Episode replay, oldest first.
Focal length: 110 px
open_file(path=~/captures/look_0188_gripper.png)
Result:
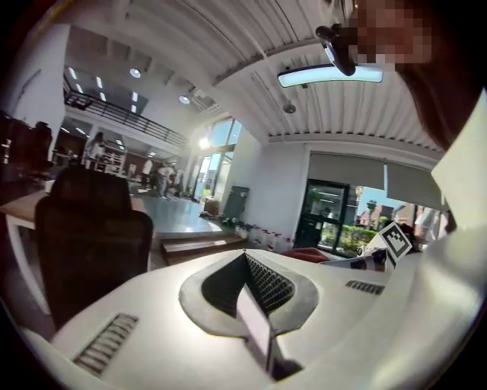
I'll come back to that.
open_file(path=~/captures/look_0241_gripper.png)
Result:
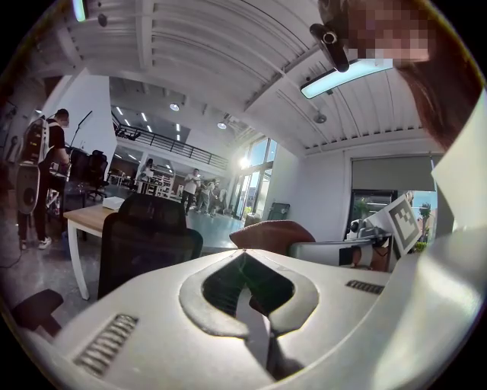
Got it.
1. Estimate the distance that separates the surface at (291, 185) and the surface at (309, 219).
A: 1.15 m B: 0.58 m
A: 1.15 m
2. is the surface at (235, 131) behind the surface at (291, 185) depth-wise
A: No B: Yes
B: Yes
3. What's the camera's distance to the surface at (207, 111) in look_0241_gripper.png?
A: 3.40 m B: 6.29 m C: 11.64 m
B: 6.29 m
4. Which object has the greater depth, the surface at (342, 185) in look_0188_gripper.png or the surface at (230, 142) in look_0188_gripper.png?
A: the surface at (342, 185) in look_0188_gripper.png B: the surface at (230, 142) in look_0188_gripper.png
B: the surface at (230, 142) in look_0188_gripper.png
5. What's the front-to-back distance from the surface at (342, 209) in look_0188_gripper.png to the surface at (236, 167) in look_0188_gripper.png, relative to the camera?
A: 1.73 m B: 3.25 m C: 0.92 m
A: 1.73 m
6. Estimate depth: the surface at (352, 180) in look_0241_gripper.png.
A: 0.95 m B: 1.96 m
B: 1.96 m
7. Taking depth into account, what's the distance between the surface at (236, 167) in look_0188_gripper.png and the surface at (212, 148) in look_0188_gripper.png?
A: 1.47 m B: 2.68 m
B: 2.68 m
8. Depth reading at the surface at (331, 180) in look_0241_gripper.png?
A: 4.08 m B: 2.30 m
B: 2.30 m
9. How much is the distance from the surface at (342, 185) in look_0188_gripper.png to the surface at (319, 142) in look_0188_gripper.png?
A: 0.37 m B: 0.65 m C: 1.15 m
C: 1.15 m
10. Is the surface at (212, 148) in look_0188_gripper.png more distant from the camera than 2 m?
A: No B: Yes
B: Yes
